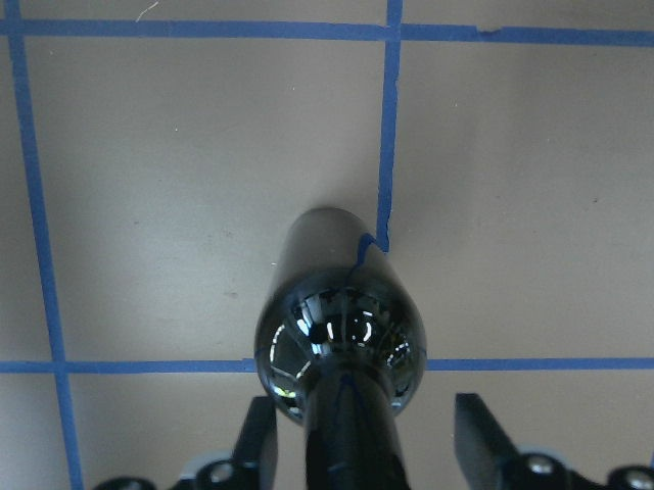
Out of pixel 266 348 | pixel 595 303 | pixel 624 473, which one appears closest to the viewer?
pixel 624 473

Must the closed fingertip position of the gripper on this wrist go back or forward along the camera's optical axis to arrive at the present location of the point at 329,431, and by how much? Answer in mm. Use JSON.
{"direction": "back", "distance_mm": 24}

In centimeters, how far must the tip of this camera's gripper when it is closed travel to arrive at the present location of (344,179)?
19.9

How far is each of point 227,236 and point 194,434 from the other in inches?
6.58

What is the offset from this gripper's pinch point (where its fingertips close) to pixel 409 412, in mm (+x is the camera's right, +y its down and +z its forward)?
(50, 77, 219)

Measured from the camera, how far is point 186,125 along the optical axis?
1.038 ft

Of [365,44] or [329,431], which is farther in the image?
[365,44]

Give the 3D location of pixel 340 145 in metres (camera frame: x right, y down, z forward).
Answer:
(0.005, -0.066, 0.323)

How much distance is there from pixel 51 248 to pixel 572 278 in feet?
1.250

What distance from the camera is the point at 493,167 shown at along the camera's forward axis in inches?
13.01

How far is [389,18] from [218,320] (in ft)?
0.792

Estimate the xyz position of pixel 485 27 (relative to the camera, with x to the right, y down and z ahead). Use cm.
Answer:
(9.9, -14.0, 30.7)

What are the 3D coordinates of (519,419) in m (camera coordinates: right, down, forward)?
(0.152, 0.144, 0.383)

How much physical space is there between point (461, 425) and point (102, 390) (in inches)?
12.39

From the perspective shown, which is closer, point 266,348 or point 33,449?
point 266,348

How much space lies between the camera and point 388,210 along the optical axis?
1.101 ft

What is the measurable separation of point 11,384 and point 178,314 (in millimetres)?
144

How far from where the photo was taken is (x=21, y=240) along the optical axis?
333 mm

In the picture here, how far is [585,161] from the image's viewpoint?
1.087 feet

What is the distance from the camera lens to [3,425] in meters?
0.370

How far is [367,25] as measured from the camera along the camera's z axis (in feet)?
0.997

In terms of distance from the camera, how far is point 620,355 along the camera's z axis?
14.62 inches

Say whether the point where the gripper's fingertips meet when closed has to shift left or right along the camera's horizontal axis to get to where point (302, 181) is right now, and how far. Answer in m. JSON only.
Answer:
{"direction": "left", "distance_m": 0.032}

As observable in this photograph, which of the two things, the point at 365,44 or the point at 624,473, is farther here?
the point at 365,44

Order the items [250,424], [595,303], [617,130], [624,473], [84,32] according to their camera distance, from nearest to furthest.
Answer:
[624,473] → [250,424] → [84,32] → [617,130] → [595,303]

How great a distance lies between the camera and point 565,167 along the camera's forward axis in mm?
332

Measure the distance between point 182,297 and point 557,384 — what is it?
0.300 m
